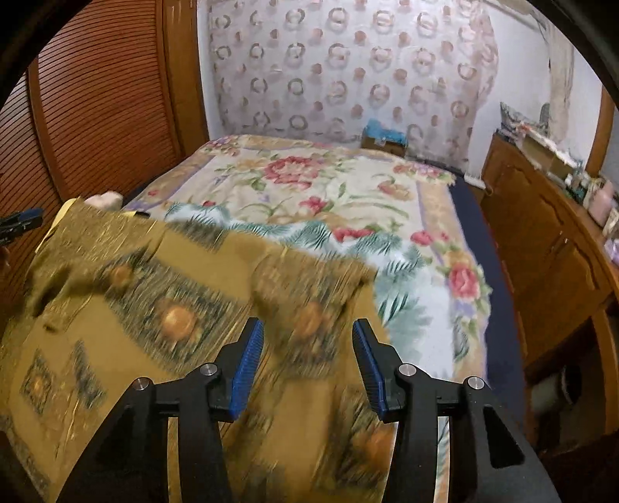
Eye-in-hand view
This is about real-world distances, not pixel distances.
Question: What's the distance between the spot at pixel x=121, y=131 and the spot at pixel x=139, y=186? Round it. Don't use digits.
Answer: Twenty-eight centimetres.

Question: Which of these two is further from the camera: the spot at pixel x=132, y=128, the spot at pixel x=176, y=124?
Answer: The spot at pixel x=176, y=124.

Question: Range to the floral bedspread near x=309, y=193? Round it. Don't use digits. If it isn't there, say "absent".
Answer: Ninety centimetres.

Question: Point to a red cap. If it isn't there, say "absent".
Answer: absent

